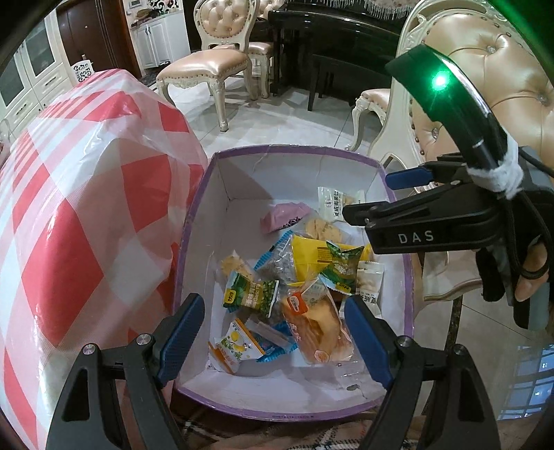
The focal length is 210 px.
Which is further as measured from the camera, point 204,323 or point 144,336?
point 204,323

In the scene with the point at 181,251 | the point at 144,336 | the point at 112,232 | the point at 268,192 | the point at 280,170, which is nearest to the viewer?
the point at 144,336

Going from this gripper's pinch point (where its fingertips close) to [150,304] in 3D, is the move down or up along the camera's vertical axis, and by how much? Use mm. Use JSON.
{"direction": "down", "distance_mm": 20}

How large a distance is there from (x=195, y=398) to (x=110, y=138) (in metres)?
0.24

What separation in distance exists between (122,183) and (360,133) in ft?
3.89

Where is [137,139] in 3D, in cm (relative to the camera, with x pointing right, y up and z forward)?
(-11.1, 8.1, 13.4)

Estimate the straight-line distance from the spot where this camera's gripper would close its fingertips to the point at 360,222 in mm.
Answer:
94

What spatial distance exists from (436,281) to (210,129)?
146.1cm

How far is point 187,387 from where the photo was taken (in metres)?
0.17

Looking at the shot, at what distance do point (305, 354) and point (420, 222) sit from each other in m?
0.23

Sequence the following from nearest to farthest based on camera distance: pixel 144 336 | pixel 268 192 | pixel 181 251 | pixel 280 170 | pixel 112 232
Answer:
pixel 144 336, pixel 112 232, pixel 181 251, pixel 280 170, pixel 268 192

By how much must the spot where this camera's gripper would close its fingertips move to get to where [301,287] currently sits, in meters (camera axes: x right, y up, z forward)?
(0.036, -0.025, 0.125)

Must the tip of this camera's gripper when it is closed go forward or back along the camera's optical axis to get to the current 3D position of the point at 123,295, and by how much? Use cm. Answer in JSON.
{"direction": "back", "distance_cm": 2.3}

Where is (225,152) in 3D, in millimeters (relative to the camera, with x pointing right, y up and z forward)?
(-65, 118, 272)

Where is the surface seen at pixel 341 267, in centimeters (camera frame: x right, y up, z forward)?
(8.5, -3.5, 25.1)

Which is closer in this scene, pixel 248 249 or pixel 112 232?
pixel 112 232

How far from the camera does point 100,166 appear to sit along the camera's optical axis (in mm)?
96

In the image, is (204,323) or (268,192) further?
(268,192)

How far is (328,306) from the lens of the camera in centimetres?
24.4

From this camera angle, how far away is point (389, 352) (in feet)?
0.20

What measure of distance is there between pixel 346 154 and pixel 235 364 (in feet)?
1.09

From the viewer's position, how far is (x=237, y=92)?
1.54 metres

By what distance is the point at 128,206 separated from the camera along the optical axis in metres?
0.13

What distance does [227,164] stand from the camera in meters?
0.29

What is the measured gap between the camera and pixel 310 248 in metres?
0.27

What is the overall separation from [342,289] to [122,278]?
228 mm

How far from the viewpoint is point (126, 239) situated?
126 millimetres
